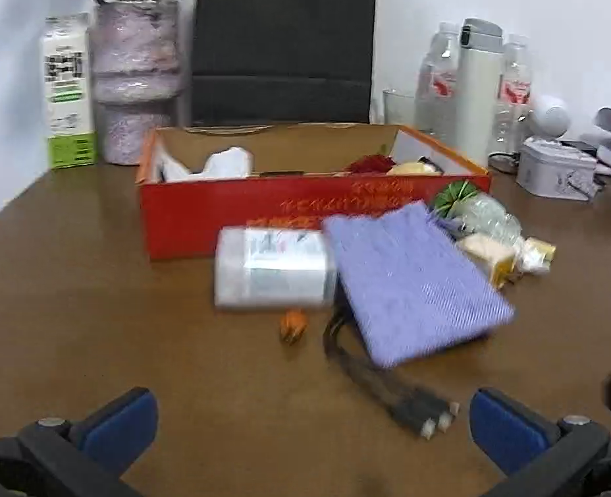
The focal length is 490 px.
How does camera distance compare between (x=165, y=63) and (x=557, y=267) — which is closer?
(x=557, y=267)

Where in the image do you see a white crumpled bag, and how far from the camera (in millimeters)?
(228, 161), 554 millimeters

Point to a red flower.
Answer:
(367, 163)

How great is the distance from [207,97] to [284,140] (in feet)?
0.44

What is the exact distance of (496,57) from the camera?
0.62 m

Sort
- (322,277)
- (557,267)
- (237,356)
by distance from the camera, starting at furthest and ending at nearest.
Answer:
1. (557,267)
2. (322,277)
3. (237,356)

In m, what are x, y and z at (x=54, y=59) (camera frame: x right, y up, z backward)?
(-0.364, 0.277, -0.610)

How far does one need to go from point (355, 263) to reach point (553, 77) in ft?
2.24

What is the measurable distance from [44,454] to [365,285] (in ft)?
0.89

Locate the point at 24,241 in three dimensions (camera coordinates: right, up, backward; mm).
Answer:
(-289, 10, -447)

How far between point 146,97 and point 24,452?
631 mm

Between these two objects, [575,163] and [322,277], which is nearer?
[322,277]

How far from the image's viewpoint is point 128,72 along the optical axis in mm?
612

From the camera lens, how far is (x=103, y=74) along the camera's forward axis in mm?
619

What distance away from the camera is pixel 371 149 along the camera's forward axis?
0.65 meters

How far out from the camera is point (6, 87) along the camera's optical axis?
0.71 metres

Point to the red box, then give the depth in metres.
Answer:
(313, 214), 0.426 metres

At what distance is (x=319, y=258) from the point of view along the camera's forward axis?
0.34 meters

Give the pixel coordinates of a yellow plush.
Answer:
[412, 169]

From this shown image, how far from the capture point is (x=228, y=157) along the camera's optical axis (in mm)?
566

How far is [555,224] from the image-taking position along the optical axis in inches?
21.21
